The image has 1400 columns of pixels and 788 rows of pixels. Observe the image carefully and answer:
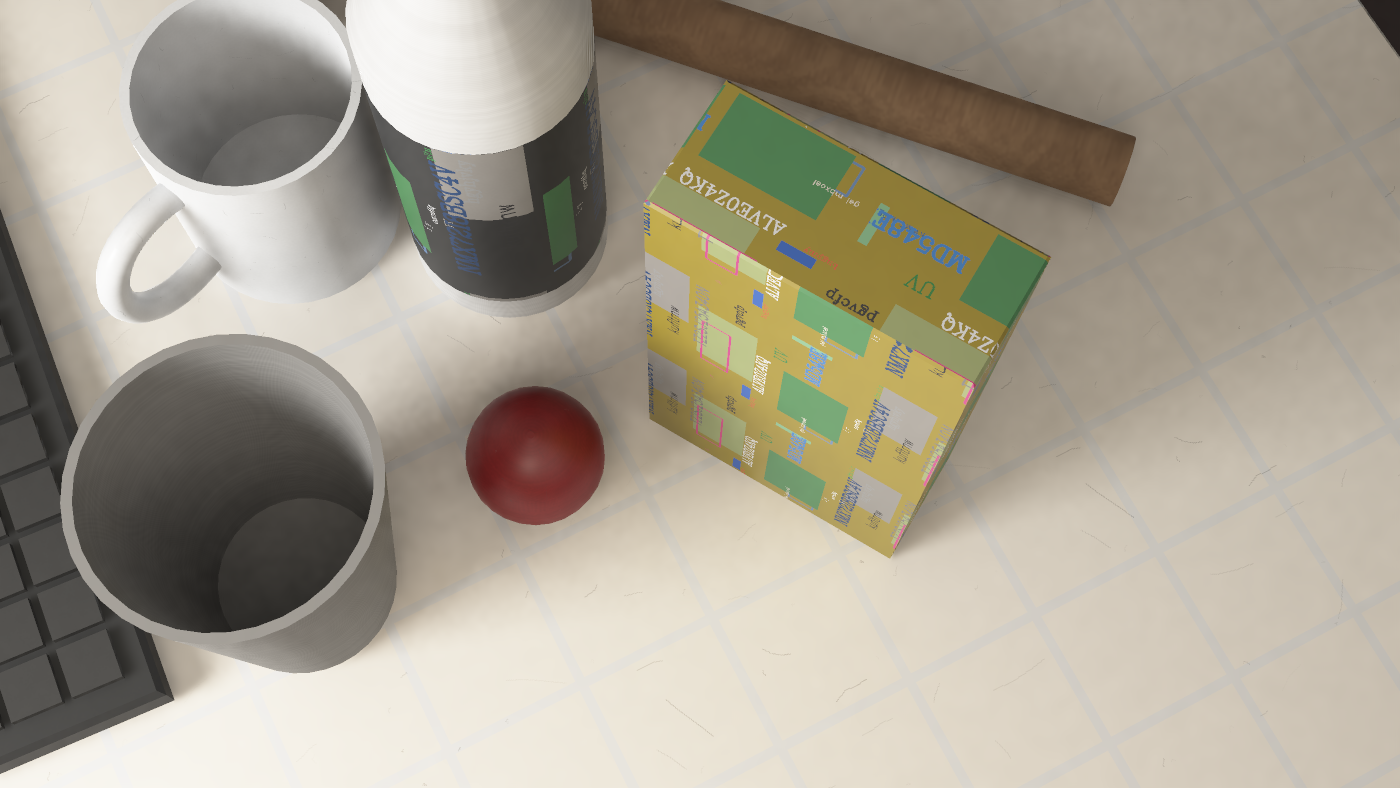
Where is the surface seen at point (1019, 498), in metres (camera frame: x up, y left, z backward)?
(-0.034, -0.104, -0.601)

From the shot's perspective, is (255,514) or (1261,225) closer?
(255,514)

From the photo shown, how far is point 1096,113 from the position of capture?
2.122ft

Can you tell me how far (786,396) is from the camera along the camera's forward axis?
0.511 meters

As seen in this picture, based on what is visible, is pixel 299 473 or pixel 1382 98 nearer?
pixel 299 473

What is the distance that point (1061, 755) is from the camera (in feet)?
1.887

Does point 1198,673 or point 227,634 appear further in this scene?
point 1198,673

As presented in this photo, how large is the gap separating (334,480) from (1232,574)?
28.8cm

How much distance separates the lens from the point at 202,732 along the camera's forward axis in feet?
1.879

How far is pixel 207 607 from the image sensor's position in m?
0.566

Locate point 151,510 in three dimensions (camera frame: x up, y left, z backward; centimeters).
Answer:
(-3.4, 15.8, -53.0)

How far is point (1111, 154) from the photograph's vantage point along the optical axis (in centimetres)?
61.4

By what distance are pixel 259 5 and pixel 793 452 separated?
215 mm

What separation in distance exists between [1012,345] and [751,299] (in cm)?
18.2

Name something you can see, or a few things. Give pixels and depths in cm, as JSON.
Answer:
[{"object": "ball", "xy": [535, 455], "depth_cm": 55.8}, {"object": "mug", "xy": [243, 129], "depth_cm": 63.4}]

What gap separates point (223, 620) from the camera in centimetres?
57.6

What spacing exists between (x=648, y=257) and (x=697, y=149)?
3.8 centimetres

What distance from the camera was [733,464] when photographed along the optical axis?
1.965 ft
